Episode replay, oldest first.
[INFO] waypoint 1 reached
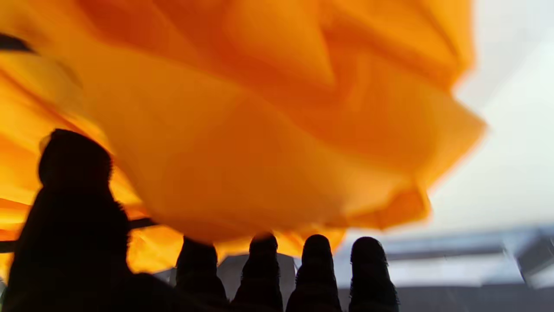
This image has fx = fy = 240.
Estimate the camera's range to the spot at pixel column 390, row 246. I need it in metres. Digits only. 0.447
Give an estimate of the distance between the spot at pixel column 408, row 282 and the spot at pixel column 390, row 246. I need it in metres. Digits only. 0.063
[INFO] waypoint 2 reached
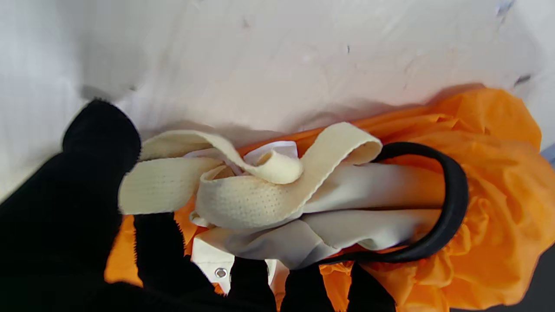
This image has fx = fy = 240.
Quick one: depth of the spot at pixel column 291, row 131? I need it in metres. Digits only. 0.144
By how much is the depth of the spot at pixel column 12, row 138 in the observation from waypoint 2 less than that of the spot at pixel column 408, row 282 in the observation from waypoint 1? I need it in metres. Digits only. 0.313
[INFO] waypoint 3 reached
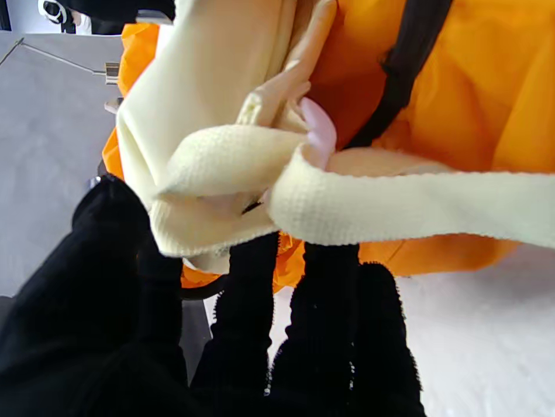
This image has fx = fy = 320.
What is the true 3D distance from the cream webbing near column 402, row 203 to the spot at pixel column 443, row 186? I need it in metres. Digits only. 0.009
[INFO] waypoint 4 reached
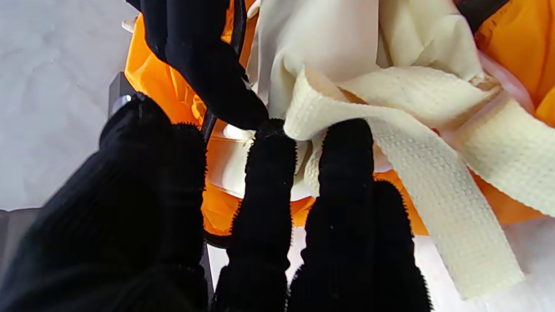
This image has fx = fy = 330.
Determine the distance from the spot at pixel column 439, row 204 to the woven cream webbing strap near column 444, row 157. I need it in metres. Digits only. 0.017
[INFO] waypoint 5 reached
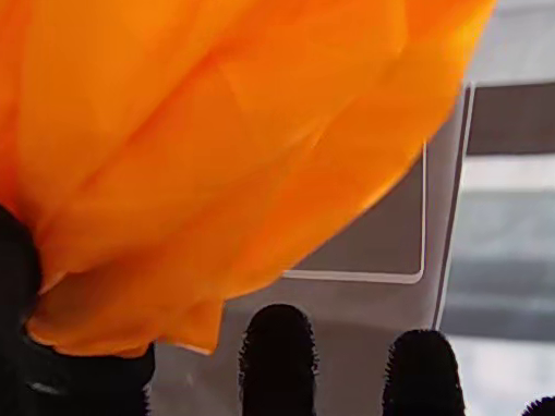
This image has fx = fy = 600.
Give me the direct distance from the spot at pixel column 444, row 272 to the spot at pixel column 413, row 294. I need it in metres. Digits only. 0.031
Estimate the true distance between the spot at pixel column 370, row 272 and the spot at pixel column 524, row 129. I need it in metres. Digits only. 0.166
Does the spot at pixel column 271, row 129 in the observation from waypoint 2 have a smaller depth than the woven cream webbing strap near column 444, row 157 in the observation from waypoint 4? no
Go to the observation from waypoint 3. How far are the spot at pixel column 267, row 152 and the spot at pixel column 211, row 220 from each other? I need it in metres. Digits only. 0.024
